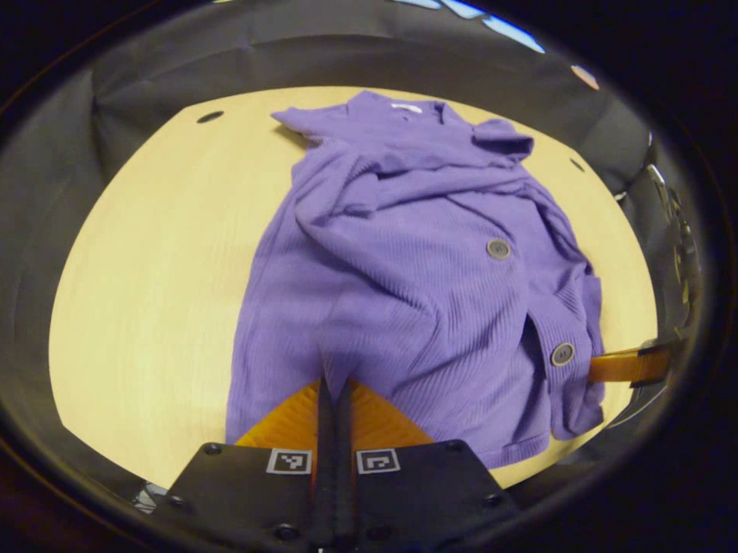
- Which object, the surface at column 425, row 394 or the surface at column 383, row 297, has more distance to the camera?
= surface at column 383, row 297
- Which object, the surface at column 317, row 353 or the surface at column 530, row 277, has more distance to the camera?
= surface at column 530, row 277
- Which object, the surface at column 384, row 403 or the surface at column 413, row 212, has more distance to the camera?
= surface at column 413, row 212
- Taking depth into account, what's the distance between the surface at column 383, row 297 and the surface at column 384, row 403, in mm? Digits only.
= 82
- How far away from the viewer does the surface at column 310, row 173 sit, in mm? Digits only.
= 195
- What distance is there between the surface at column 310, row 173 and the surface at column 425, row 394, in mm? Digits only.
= 216
